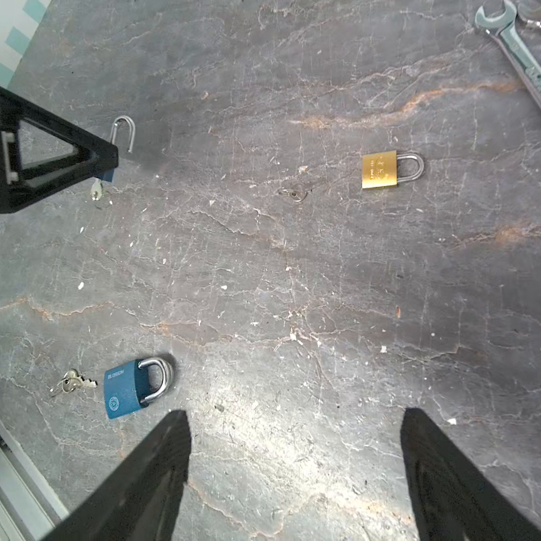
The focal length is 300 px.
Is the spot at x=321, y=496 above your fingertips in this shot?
No.

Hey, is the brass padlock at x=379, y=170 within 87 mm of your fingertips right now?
No.

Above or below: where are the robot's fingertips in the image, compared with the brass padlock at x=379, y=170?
Below.

